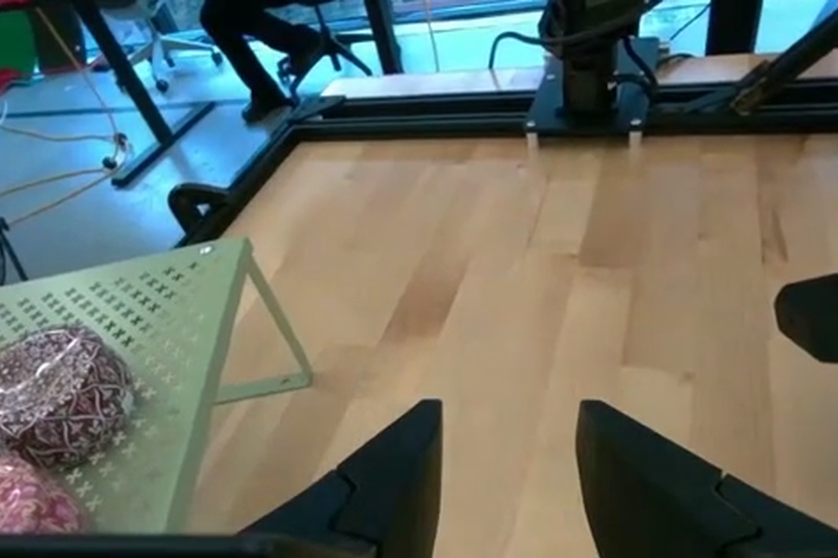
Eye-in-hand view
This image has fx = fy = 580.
- How far is the pale green perforated rack @ (133,337) from the end of the gripper fingers?
- around 28.0 centimetres
